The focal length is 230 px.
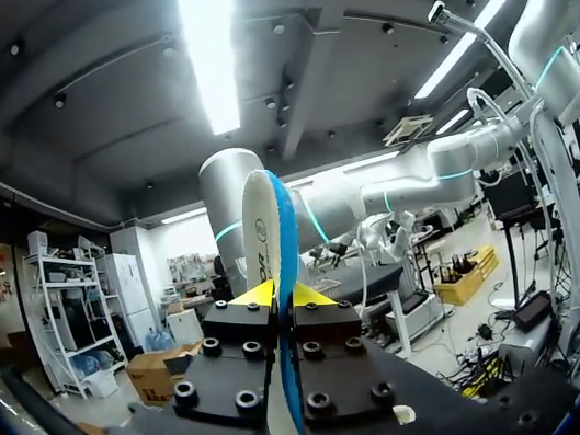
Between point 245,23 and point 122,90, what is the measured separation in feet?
5.442

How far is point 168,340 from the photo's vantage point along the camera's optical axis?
2975 mm

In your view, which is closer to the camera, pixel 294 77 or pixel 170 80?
pixel 170 80

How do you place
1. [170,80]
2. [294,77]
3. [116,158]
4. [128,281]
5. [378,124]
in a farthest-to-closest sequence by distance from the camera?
[378,124]
[128,281]
[116,158]
[294,77]
[170,80]

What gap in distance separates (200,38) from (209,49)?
131 mm

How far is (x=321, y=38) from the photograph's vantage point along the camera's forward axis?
1919 millimetres

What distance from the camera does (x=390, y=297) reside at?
148.1 cm

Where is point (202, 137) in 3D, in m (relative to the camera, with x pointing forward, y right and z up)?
(3.540, -1.479, 1.331)

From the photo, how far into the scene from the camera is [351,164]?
5.410 metres

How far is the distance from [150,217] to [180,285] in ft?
5.297

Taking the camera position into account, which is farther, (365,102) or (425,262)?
(365,102)

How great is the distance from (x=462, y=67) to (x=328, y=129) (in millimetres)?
3334

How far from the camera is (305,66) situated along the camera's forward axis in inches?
91.53

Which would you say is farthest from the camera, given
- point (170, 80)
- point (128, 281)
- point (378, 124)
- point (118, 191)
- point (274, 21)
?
point (378, 124)

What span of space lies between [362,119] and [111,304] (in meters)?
6.301

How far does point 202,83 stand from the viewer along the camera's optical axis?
59.36 inches

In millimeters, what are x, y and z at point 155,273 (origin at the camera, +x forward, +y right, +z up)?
(4301, -2882, -1265)

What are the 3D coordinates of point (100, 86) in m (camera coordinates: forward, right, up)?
(1.673, -2.213, 1.472)

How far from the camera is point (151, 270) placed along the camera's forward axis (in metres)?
4.225

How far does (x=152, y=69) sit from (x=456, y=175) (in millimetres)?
2882

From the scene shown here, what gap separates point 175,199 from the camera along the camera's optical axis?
14.614ft

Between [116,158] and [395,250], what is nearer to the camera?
[395,250]

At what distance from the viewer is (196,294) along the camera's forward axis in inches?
179.57
